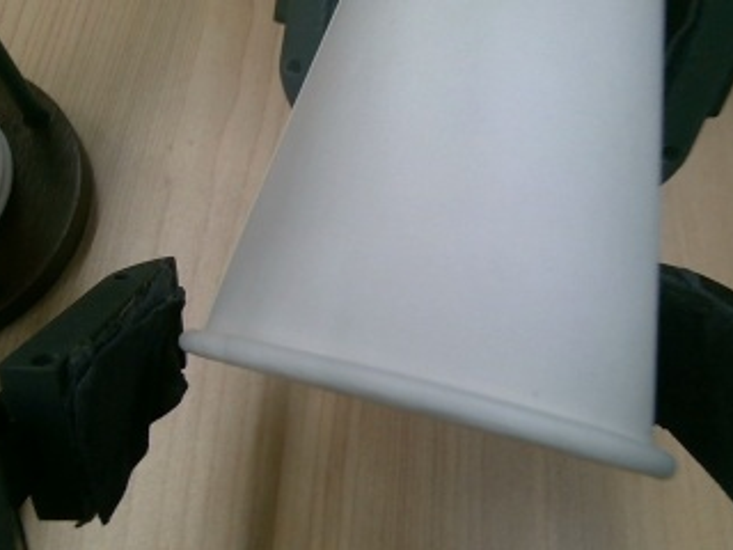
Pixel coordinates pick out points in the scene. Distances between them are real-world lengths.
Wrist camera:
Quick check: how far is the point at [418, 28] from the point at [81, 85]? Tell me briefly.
Estimated: 0.172 meters.

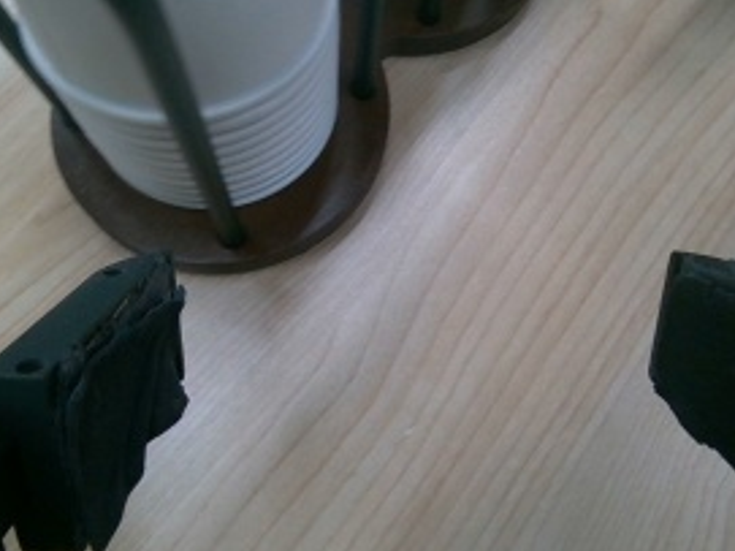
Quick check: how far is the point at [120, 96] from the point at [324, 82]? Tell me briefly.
Estimated: 0.053 meters.

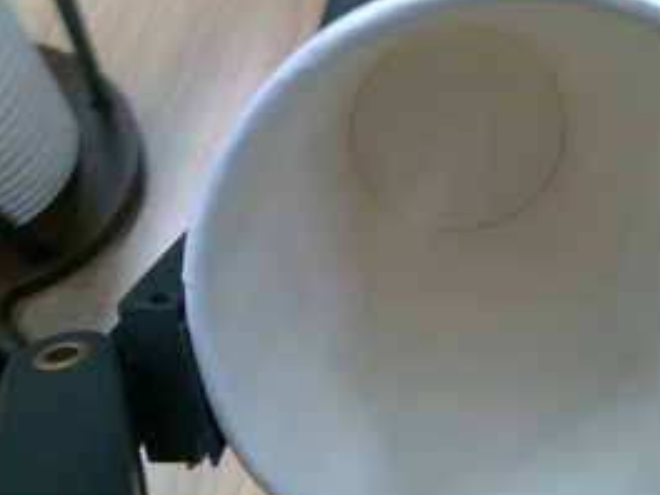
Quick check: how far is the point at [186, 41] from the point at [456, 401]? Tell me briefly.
Estimated: 0.216 meters.

